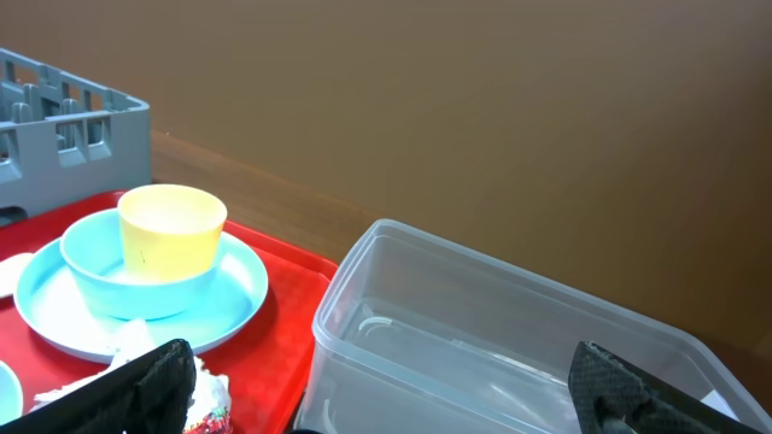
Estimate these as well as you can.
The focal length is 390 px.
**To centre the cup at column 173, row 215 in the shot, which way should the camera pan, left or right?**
Left.

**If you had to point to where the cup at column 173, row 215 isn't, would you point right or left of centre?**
Right.

